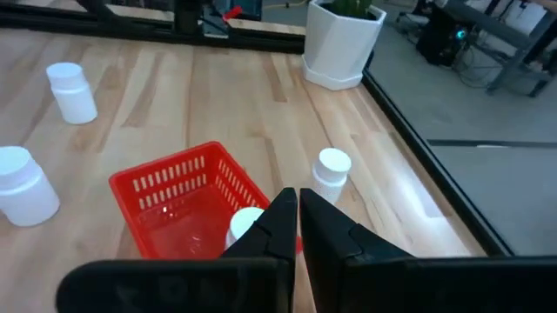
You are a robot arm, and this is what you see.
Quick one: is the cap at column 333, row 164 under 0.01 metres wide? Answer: no
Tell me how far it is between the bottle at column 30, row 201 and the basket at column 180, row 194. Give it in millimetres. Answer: Approximately 130 millimetres.
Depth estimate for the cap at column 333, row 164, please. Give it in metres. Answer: Around 0.298 metres.
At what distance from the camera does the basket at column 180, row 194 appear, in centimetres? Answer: The camera is 31.4 centimetres from the basket at column 180, row 194.
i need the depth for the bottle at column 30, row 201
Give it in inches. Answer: It's 9.8 inches away.
